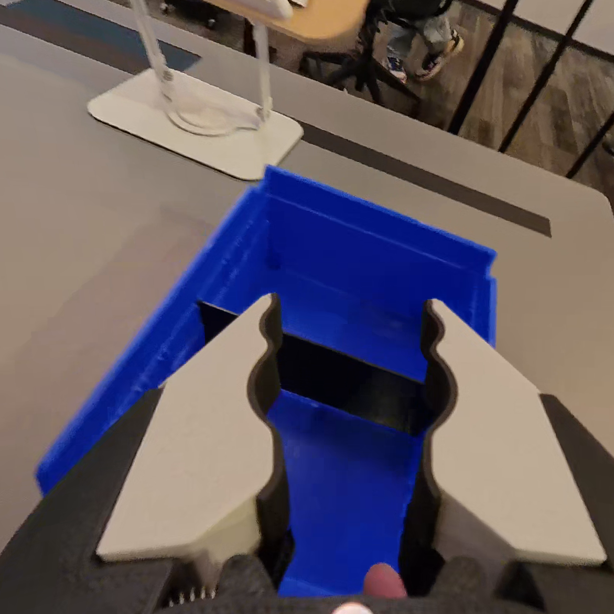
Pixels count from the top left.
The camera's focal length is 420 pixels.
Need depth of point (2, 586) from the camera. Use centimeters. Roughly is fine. It's roughly 6 centimeters from the lens.
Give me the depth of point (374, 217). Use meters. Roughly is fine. About 0.37 meters.
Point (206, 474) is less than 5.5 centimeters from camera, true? no
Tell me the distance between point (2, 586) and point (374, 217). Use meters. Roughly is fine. Roughly 0.35 meters.
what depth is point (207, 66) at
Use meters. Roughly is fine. I'd say 0.69 meters.
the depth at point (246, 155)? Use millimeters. The depth is 553 millimeters.
